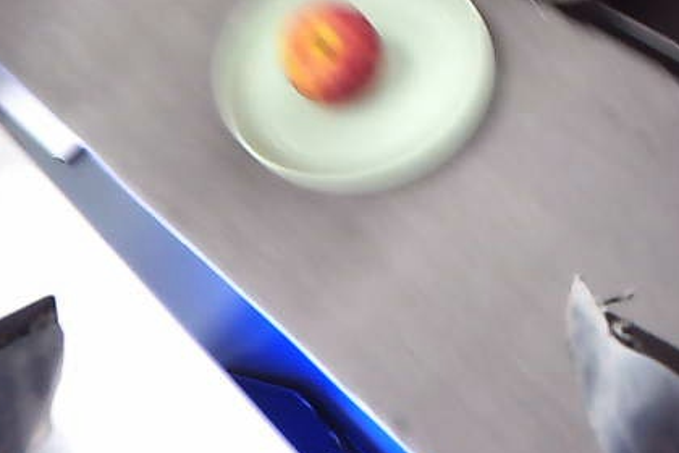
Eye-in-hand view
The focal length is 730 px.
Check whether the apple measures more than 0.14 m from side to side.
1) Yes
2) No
2) No
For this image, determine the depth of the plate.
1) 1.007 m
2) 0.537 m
2) 0.537 m
